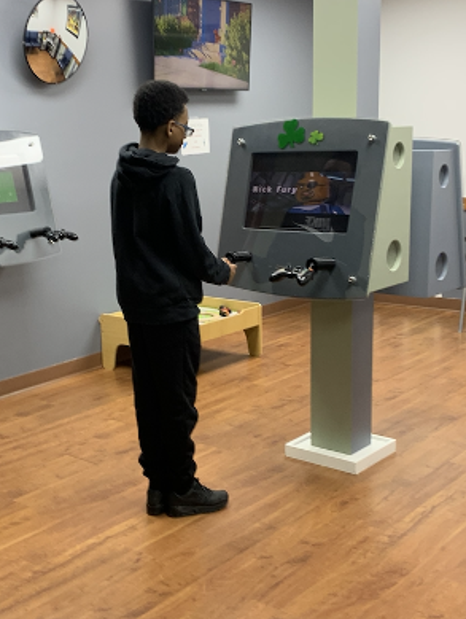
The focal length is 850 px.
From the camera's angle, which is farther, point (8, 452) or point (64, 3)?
point (64, 3)

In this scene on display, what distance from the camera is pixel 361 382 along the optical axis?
2.64 m

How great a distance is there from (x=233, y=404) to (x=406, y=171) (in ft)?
4.46

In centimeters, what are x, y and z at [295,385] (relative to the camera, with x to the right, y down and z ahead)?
(26, 32, 357)

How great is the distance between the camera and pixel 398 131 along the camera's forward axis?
2.24m

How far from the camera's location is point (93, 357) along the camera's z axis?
3879 millimetres

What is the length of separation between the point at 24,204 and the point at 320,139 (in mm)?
1511

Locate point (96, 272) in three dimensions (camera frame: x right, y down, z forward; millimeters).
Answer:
(-629, -168, 3858)

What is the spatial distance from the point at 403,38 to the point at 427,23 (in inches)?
5.6

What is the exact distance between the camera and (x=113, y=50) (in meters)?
3.80

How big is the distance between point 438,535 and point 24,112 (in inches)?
91.7

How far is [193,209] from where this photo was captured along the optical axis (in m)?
2.10

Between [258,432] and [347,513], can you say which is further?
[258,432]

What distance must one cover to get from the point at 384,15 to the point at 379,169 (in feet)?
8.69

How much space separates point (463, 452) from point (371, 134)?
1104mm

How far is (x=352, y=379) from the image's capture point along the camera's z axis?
259 cm

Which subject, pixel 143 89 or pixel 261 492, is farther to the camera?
pixel 261 492

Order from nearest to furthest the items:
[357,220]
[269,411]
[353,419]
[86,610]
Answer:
[86,610] → [357,220] → [353,419] → [269,411]

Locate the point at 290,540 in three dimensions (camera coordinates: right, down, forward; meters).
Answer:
(0.15, 0.60, 2.20)

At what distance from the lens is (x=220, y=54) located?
4.26 metres

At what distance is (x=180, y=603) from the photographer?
189 cm

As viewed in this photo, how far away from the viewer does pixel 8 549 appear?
2.16 m

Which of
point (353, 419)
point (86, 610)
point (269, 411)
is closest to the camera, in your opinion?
point (86, 610)
